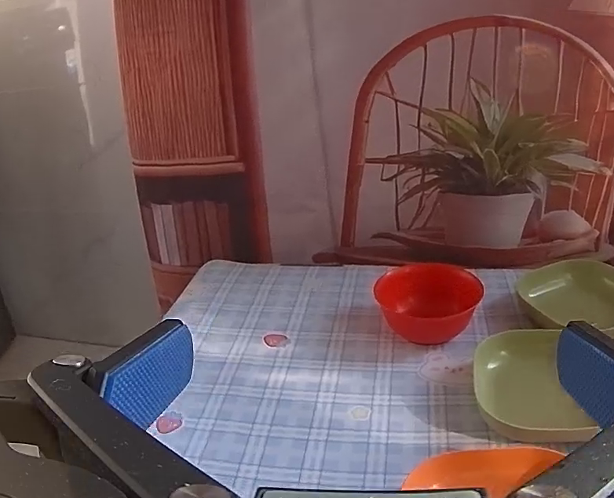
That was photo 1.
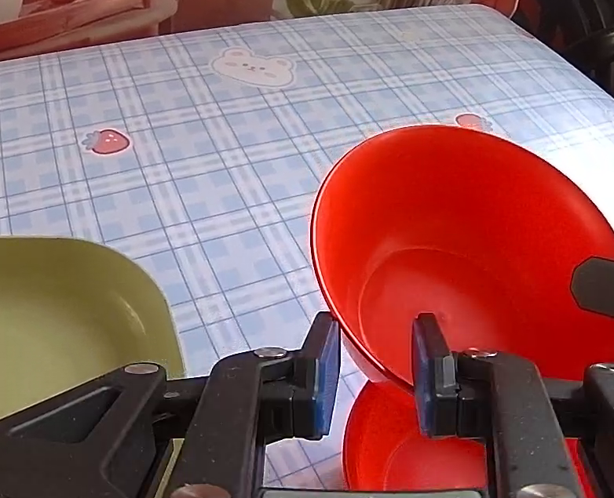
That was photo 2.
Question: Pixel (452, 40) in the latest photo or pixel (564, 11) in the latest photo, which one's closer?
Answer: pixel (452, 40) in the latest photo

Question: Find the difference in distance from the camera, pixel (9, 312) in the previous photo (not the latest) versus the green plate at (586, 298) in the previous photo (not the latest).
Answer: 89.4 centimeters

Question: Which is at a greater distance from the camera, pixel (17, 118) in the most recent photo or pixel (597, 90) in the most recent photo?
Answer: pixel (597, 90) in the most recent photo

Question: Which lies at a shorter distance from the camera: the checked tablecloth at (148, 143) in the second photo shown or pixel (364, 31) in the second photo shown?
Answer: the checked tablecloth at (148, 143) in the second photo shown

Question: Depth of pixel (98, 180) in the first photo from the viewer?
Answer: 131.5 centimeters

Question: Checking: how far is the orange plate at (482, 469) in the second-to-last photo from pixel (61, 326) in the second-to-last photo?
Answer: 139.9 centimeters

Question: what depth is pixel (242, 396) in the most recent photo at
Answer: 8.9 centimeters

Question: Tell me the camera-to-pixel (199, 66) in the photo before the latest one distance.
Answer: 78.7 centimeters

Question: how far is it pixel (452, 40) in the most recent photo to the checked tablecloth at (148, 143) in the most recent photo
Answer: 32.2 centimeters

